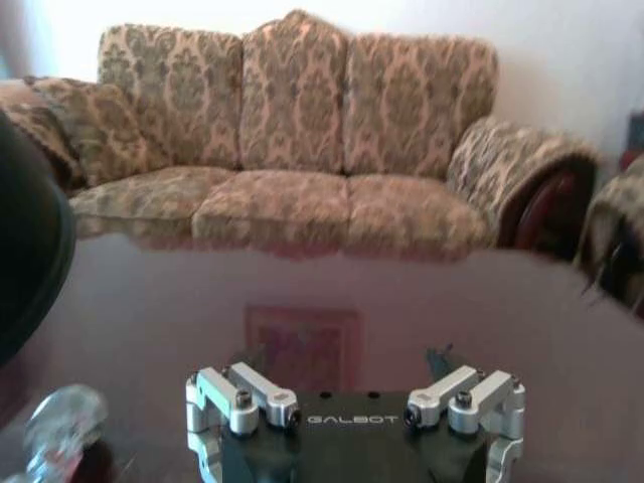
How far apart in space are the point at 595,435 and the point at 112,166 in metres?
1.605

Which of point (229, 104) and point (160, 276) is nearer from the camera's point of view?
point (160, 276)

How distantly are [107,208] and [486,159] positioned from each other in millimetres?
1465

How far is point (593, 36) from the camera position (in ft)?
5.907

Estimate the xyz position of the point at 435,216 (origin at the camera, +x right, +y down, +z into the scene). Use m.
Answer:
(0.397, -0.082, 1.172)

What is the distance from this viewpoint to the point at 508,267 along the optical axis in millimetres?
730

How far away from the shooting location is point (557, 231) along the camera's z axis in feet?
3.826

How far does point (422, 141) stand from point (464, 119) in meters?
0.223

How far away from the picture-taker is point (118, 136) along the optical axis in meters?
1.415

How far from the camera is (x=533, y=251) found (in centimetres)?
118.3

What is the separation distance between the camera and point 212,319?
1.734 ft

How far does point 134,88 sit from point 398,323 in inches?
67.82

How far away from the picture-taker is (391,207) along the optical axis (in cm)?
120.1

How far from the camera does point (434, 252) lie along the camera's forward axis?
77.4 centimetres

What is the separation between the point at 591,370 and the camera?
0.457 meters

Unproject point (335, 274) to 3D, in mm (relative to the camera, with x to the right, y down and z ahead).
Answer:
(23, 41, 670)

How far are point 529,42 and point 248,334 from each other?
2.070 meters

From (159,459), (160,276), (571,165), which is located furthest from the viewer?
(571,165)

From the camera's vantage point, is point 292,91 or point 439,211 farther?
point 292,91

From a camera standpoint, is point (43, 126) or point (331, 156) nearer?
point (43, 126)

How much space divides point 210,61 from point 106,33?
0.544 metres

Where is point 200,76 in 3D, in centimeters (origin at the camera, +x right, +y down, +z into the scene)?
(-62.8, -64.9, 165.8)

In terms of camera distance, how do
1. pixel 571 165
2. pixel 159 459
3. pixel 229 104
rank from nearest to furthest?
pixel 159 459
pixel 571 165
pixel 229 104
